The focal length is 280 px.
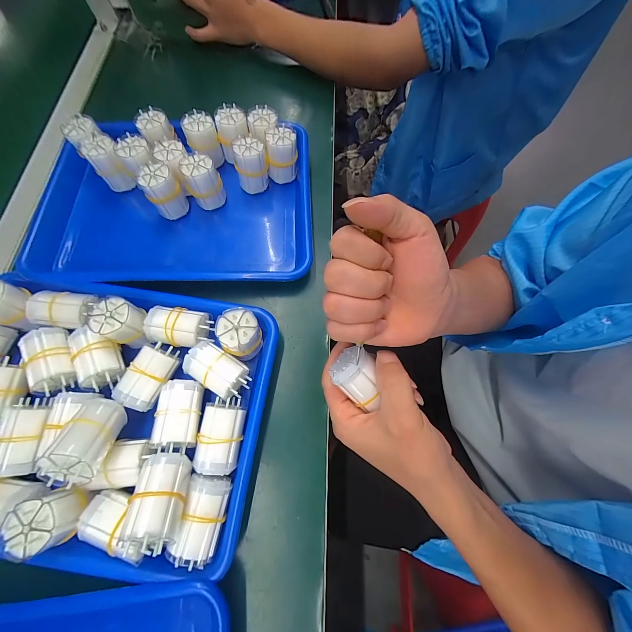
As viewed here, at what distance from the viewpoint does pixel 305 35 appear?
46.0 cm

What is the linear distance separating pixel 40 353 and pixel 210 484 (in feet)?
0.674

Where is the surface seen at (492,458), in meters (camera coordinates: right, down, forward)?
(0.227, 0.183, 0.357)

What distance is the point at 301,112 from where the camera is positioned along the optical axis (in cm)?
44.7

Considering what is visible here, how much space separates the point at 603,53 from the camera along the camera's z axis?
1.644 ft

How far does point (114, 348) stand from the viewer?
0.283 meters

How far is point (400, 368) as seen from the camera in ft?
0.699

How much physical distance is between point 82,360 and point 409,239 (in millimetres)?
310

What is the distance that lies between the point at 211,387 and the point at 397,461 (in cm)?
17.8

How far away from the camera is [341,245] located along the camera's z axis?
18.3 cm

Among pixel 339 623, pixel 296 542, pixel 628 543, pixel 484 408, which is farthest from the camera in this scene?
pixel 339 623

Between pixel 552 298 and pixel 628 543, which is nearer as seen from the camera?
pixel 628 543

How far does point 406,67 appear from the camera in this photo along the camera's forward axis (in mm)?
410

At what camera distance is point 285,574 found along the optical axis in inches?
9.76

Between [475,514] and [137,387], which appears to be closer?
[475,514]

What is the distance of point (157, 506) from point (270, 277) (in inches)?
8.91

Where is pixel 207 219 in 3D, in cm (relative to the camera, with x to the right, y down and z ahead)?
(-14.6, -13.1, 37.5)

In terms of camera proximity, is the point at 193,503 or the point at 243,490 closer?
the point at 193,503

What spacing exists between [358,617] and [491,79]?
135.5 cm

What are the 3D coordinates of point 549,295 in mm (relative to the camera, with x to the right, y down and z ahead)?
(230, -20, 274)

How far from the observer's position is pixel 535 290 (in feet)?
0.987

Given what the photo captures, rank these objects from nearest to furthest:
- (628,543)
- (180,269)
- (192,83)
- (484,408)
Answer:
(628,543)
(180,269)
(484,408)
(192,83)

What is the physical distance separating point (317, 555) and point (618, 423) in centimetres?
27.3
